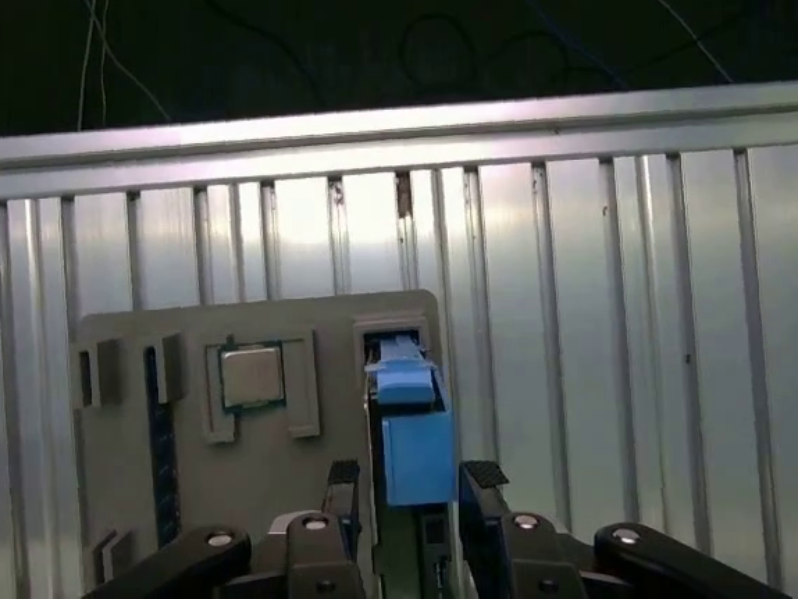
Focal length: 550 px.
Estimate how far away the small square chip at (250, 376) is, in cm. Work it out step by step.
Actual size ≈ 3.2 cm
Endpoints: (221, 378), (281, 374)
Apparent size = √((281 − 221)² + (378 − 374)²) = 60 px
Distance = focal length × actual size ÷ apparent size = 550 × 3.2 ÷ 60 = 29.3 cm
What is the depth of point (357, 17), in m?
1.168
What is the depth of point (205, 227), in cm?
33.0
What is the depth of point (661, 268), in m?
0.323
